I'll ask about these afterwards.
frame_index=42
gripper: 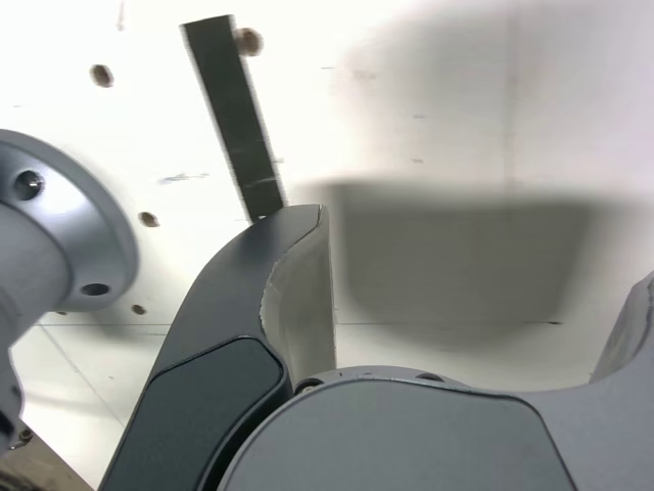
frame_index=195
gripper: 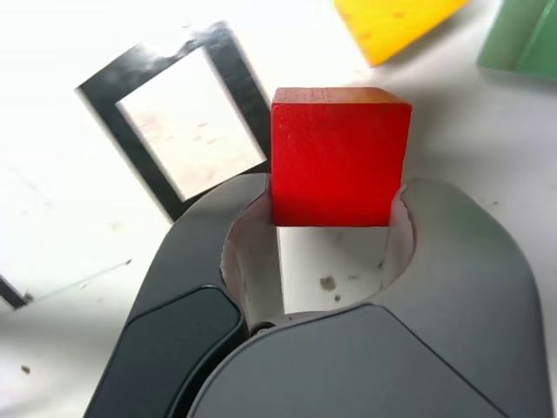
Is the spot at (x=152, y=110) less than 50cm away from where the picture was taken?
yes
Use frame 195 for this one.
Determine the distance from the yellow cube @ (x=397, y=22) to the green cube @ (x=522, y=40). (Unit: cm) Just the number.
5.0
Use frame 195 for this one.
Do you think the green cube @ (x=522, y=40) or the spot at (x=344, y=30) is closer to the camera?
green cube @ (x=522, y=40)
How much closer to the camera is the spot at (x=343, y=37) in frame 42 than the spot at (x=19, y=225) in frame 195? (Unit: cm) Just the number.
11.6
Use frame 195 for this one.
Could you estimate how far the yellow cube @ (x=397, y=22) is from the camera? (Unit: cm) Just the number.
15.2
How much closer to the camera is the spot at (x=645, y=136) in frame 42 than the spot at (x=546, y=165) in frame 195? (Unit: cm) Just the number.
4.1
